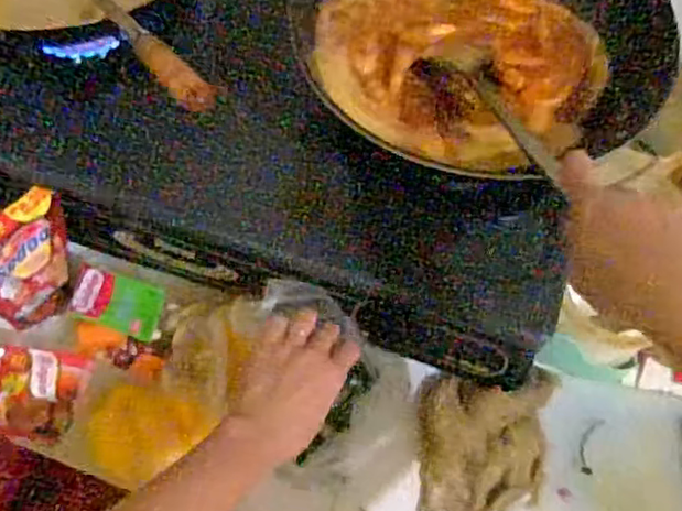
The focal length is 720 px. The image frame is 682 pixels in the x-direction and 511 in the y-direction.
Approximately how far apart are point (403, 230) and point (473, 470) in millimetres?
230

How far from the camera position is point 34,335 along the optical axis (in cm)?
73.0

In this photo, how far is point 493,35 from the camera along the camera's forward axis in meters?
0.681

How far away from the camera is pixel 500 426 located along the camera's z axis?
26.26 inches

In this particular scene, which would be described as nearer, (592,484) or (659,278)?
(592,484)

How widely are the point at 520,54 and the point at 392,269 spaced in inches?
9.73

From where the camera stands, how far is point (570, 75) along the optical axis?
0.694 meters

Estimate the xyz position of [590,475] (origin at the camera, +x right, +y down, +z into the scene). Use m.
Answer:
(0.226, 0.199, 0.655)

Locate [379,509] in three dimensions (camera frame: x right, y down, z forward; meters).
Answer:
(0.035, 0.227, 0.646)

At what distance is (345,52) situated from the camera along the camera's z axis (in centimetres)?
67.5

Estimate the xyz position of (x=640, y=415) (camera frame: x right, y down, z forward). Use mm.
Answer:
(277, 148, 667)

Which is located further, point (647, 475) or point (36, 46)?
point (36, 46)

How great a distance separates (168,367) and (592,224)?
0.494 metres

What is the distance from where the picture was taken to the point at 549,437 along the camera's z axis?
664 mm

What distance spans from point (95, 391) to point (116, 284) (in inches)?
4.17

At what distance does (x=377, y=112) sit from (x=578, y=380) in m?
0.312

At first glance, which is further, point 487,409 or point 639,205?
point 639,205

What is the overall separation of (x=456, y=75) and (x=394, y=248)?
0.173 m

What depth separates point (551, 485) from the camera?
0.653m

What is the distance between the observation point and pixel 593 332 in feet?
2.255

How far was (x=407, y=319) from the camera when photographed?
692 millimetres
